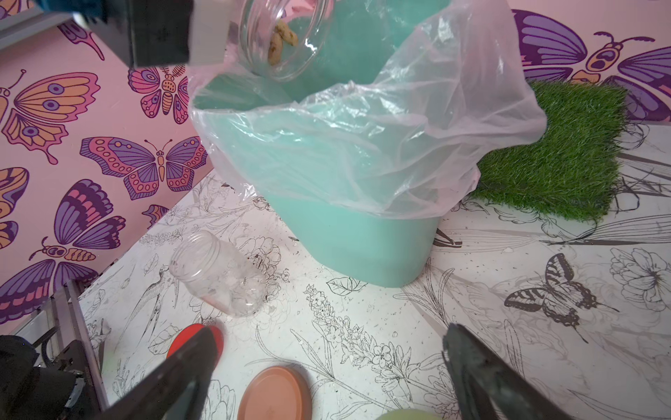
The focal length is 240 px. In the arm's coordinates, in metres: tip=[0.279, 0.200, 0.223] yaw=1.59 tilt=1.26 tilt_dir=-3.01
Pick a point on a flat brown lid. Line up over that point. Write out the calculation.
Flat brown lid: pixel (276, 395)
Going straight down, the gripper lands at: (397, 411)
Offset right in the image ≈ -0.130 m
Offset up in the image ≈ 0.014 m
Image right, in the arm's axes = (cos(yaw), sin(yaw)) = (cos(1.59), sin(1.59)) = (-0.019, 1.000)
Image up, in the arm's axes = (-sin(yaw), cos(yaw)) = (-1.000, -0.019)
Move = offset right * image right + offset up * image up = -0.130 * (-0.019, 1.000) + 0.014 * (-1.000, -0.019) = (-0.012, -0.130) m
Target = tip + move = (0.279, 0.200) + (-0.012, -0.130) = (0.267, 0.070) m
Distance to move = sqrt((-0.012)^2 + (-0.130)^2) = 0.131 m
Lined up before the move (within 0.02 m)? 0.131 >= 0.02, so no
